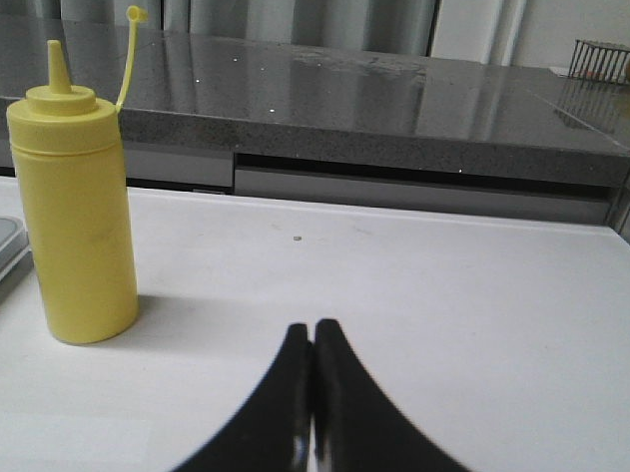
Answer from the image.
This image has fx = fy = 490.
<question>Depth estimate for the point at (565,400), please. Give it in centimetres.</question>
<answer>34.7 centimeters</answer>
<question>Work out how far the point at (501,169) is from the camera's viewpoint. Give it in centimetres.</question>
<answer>56.0 centimeters</answer>
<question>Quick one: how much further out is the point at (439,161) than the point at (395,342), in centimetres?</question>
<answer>17.3 centimeters</answer>
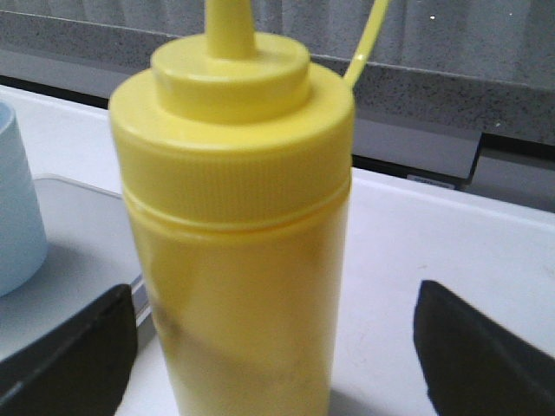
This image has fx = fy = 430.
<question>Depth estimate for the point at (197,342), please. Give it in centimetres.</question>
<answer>12.1 centimeters</answer>
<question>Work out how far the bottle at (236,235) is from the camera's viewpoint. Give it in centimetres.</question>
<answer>9.7 centimeters</answer>
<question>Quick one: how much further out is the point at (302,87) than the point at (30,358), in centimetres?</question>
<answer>2.1 centimeters</answer>
